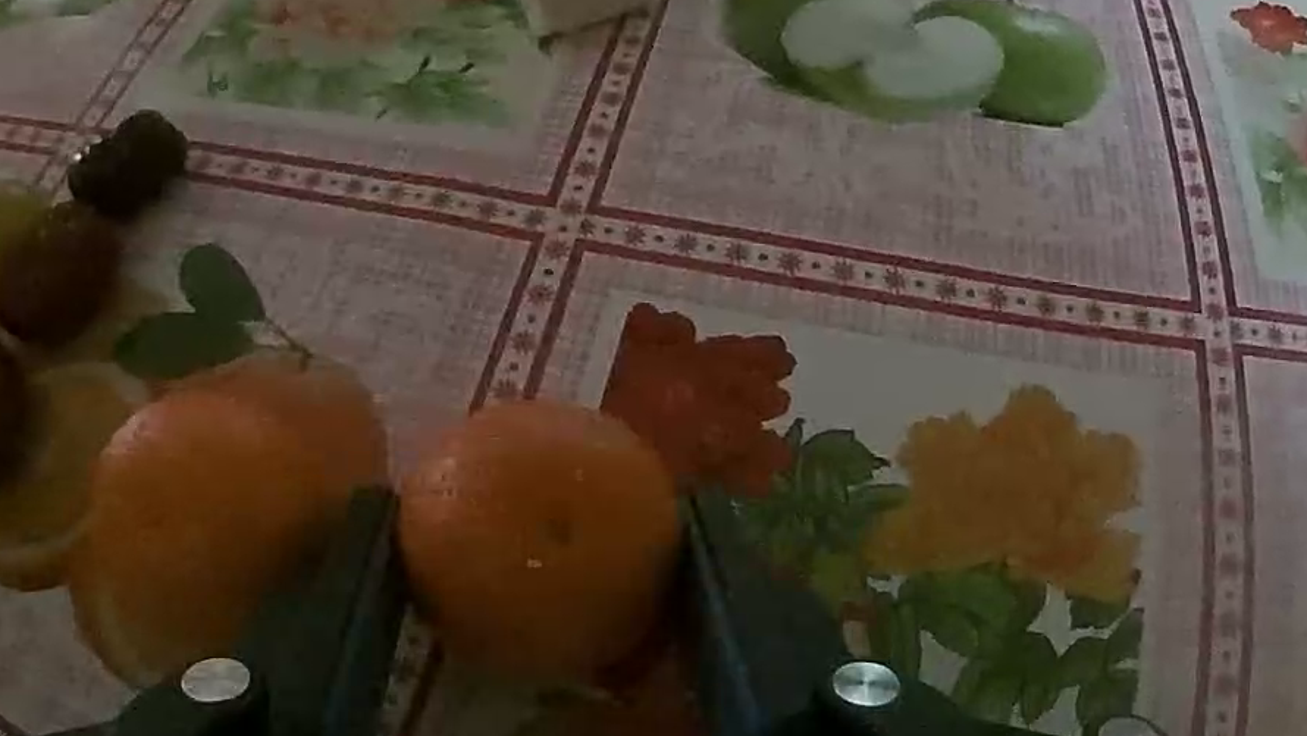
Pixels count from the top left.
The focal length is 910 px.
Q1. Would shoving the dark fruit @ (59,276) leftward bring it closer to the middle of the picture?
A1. no

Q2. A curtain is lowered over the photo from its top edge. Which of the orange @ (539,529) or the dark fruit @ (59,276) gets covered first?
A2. the dark fruit

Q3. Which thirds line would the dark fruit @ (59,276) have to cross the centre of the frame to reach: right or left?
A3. right

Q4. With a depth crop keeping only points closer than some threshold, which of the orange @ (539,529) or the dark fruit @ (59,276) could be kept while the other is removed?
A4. the orange

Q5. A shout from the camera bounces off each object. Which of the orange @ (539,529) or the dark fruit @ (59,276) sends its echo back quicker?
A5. the orange

